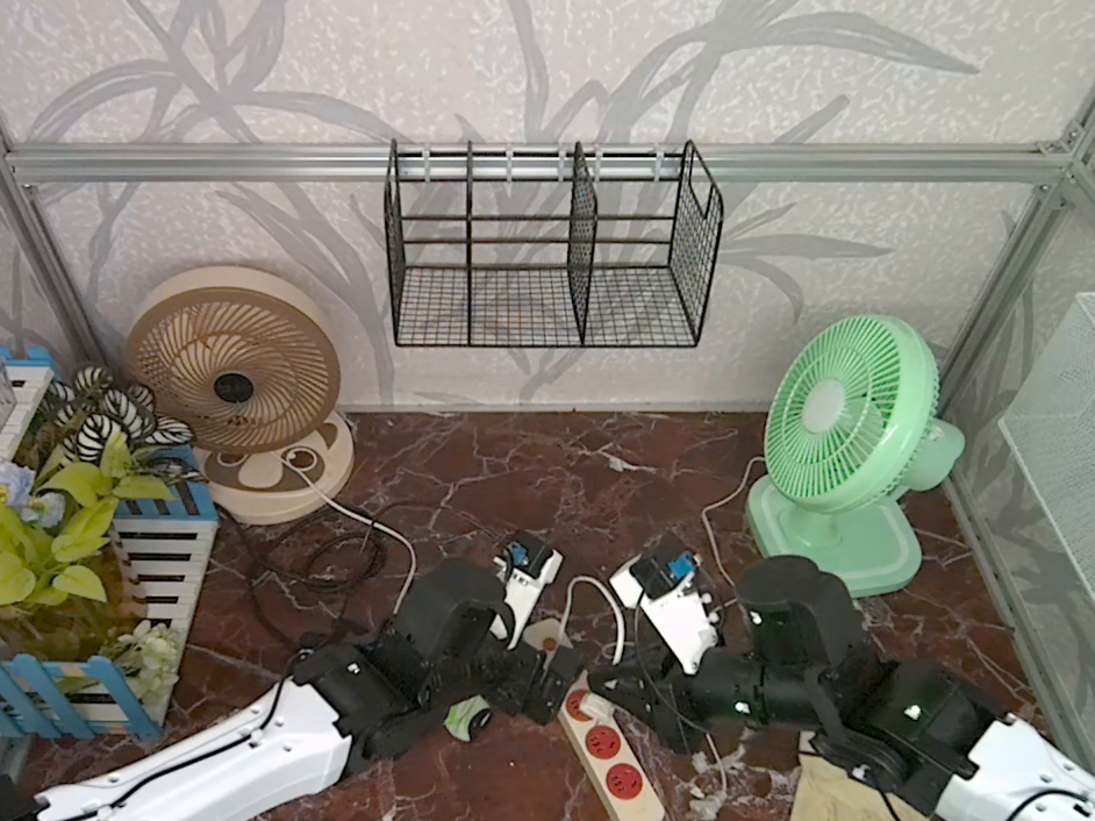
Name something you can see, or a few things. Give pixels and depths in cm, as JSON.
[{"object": "green potted plant", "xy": [40, 532], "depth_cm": 81.7}, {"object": "blue white wooden crate", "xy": [13, 575], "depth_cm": 74.6}, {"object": "beige desk fan", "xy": [241, 362], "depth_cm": 93.6}]
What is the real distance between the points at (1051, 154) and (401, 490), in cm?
85.4
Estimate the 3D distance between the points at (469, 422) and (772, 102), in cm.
55.4
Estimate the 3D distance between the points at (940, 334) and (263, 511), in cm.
94.9
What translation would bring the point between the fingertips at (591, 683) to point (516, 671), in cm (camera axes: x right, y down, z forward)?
-6.2, -1.0, -0.2
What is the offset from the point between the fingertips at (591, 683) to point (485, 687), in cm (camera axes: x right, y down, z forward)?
-8.8, 0.0, -1.8
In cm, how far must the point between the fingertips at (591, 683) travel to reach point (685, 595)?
12.9
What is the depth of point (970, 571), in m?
1.063
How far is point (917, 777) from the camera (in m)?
0.515
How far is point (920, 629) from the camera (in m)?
1.010
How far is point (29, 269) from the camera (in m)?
1.041
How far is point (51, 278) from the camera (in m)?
1.055
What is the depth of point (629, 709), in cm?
68.3
